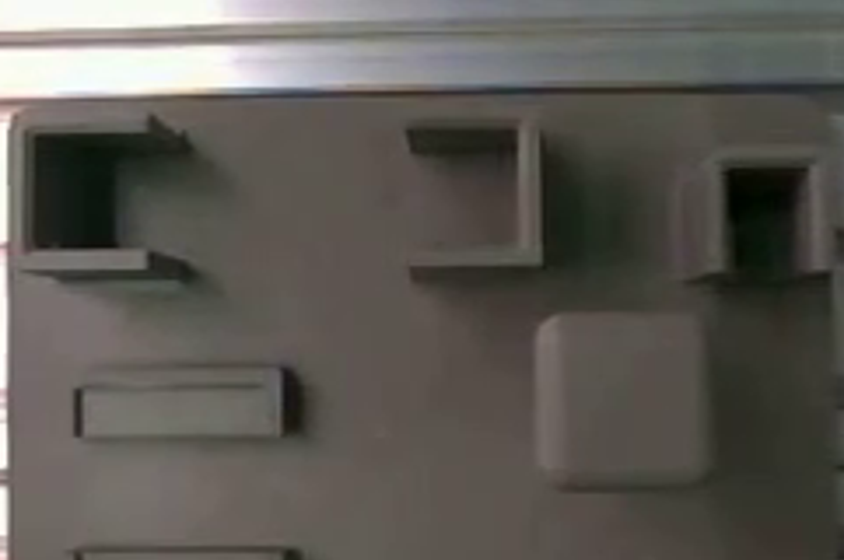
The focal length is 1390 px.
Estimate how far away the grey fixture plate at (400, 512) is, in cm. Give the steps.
True span ≈ 21.8 cm
Edges: (7, 493), (834, 489)
Span in pixels = sqrt((834 - 7)^2 + (493 - 489)^2) = 827 px
Depth = focal length * true span / span in pixels = 1390 * 21.8 / 827 = 36.6 cm
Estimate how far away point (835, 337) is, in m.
0.372
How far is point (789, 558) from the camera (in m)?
0.364
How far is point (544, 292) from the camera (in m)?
0.366
